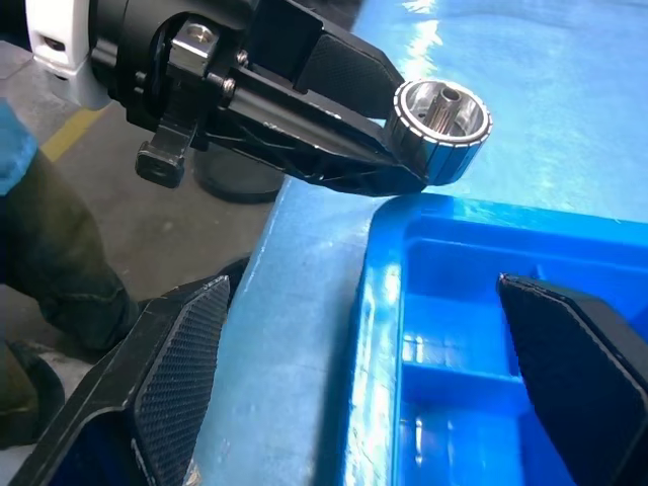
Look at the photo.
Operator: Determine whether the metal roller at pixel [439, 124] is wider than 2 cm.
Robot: Yes.
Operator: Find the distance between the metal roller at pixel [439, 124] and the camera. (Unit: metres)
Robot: 0.127
